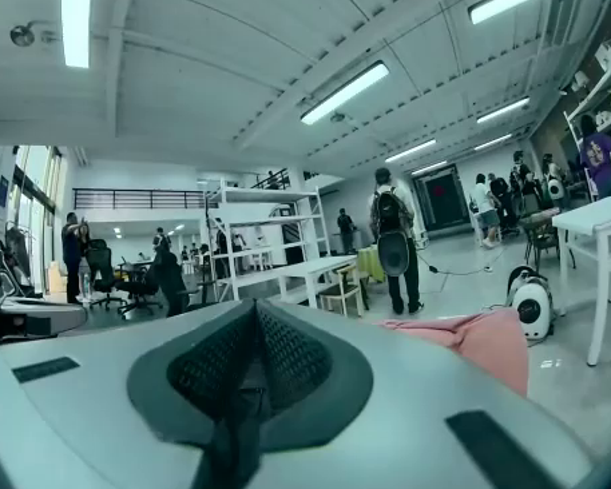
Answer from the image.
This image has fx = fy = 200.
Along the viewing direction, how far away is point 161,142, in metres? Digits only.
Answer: 2.17
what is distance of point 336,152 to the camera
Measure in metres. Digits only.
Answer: 4.42
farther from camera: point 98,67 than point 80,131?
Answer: No.
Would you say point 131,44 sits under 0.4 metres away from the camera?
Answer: No.
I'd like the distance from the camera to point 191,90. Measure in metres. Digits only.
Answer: 1.59
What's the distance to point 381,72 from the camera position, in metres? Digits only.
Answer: 1.60
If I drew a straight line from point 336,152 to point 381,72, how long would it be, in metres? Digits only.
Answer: 2.85
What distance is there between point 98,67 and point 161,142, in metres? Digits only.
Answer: 1.43
